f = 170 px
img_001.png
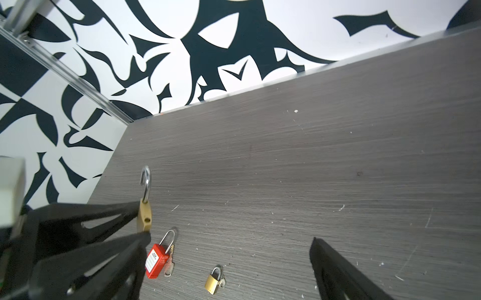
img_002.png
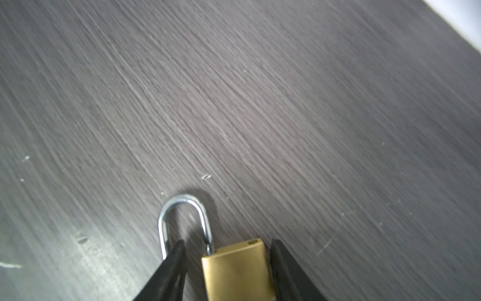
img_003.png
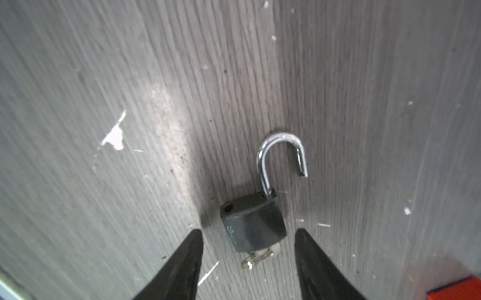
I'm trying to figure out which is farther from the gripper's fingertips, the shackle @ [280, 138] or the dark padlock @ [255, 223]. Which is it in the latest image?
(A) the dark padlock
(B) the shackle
B
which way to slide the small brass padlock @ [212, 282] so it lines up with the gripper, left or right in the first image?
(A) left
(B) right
B
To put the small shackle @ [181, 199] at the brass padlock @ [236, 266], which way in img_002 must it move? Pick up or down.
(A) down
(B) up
A
